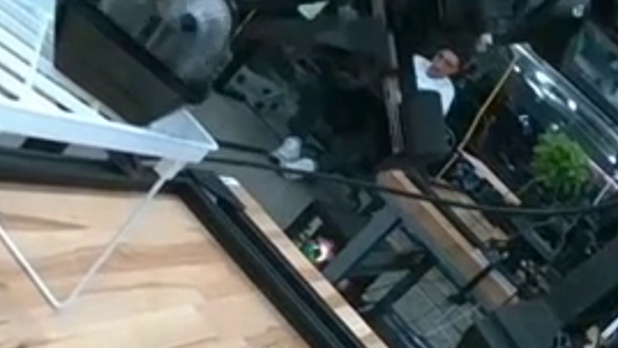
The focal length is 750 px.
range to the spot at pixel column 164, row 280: 63.8 centimeters
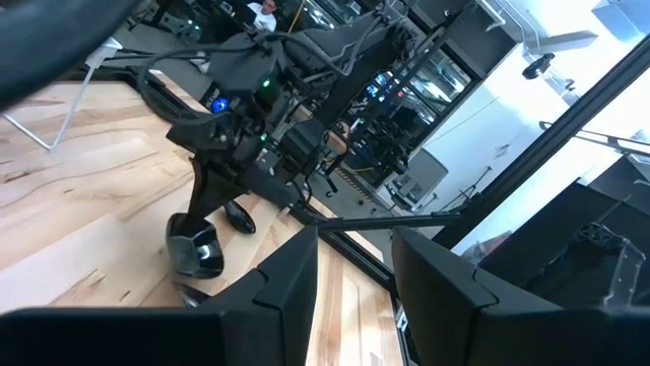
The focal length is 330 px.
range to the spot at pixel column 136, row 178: 46.3 centimeters
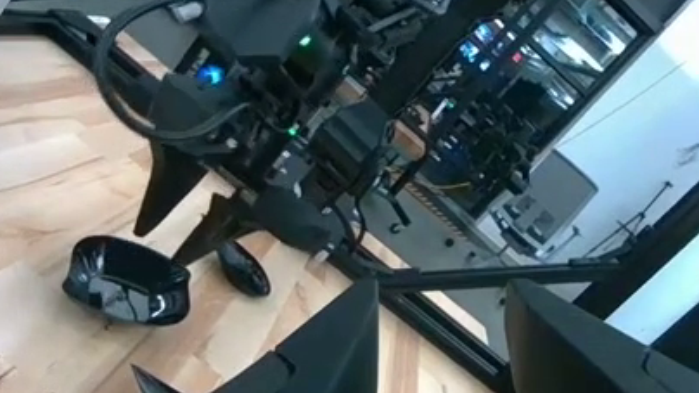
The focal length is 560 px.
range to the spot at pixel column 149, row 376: 37.4 centimeters
